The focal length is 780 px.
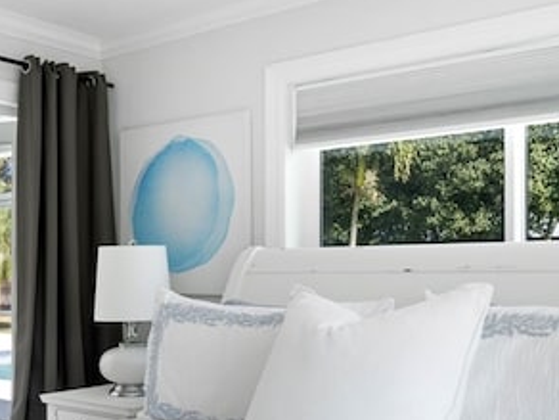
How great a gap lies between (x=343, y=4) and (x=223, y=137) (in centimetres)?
76

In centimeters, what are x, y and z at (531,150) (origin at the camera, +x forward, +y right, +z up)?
(284, 89, 20)

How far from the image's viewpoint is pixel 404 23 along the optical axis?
3020 mm

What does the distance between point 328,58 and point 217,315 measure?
1328mm

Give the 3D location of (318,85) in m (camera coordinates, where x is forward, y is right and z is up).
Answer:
(3.26, 0.16, 0.50)

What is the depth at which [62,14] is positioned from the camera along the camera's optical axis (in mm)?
3561

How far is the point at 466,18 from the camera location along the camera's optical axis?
2.88 meters

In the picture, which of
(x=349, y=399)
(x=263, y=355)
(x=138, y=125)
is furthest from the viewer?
(x=138, y=125)

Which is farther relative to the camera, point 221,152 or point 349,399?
point 221,152

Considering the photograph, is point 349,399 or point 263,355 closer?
point 349,399

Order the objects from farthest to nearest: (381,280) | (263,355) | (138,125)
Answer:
(138,125) → (381,280) → (263,355)

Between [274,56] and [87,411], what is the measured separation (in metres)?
1.66

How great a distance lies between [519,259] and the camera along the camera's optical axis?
2397 millimetres

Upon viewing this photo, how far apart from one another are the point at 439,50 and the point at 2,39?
1969 mm

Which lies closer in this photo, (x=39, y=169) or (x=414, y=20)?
(x=414, y=20)

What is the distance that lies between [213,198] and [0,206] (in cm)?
191

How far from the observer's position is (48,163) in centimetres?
358

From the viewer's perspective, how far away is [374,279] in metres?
2.65

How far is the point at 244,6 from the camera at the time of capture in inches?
135

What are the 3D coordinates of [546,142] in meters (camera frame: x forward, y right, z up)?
(2.81, 0.93, 0.23)

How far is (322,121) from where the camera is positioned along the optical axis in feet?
10.7

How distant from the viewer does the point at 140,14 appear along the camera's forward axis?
357cm

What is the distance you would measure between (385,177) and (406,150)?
0.13 m
